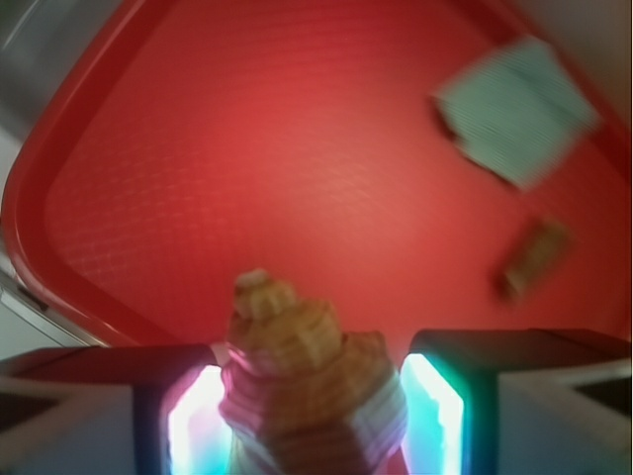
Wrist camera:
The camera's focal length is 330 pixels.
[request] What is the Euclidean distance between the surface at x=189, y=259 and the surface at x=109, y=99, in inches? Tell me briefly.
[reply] Roughly 4.1 inches in a straight line.
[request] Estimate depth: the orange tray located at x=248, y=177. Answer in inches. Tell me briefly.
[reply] 7.6 inches or so.
